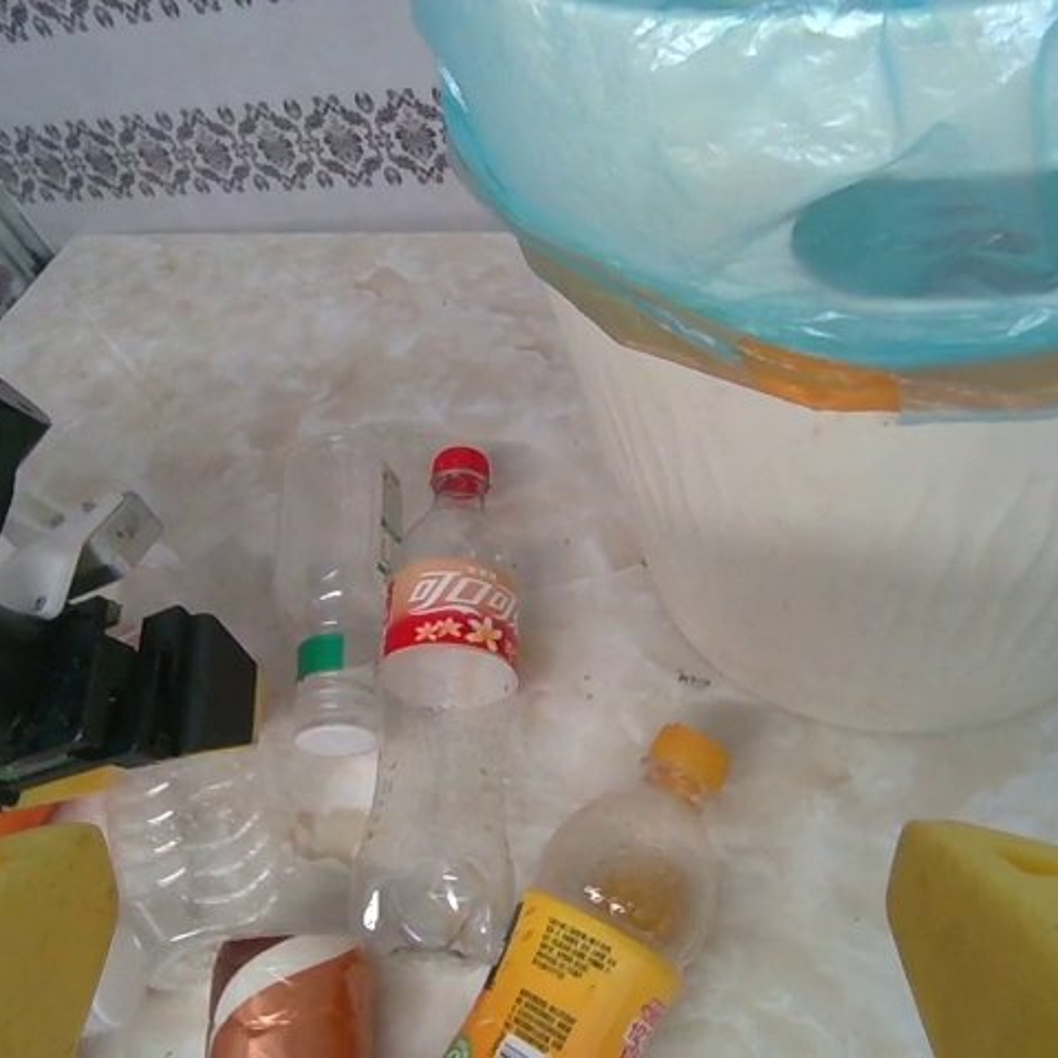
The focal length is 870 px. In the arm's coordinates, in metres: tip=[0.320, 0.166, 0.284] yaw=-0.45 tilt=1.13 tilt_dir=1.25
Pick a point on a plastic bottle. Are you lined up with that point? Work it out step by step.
Plastic bottle: pixel (616, 913)
Spot straight below the gripper: below the image
Gap right in the image ~ -0.020 m
Gap up in the image ~ 0.049 m
Image right, in the arm's axes = (cos(yaw), sin(yaw)) = (cos(-0.45), sin(-0.45)) = (0.900, -0.435)
Image up, in the arm's axes = (-sin(yaw), cos(yaw)) = (0.435, 0.900)
Move = gap right * image right + gap up * image up = -0.020 * (0.900, -0.435) + 0.049 * (0.435, 0.900) = (0.003, 0.053) m
Goal = tip + move = (0.320, 0.166) + (0.003, 0.053) = (0.323, 0.219) m
Length of the move = sqrt(0.003**2 + 0.053**2) = 0.053 m
Lined up (within 0.02 m)? 0.053 >= 0.02, so no
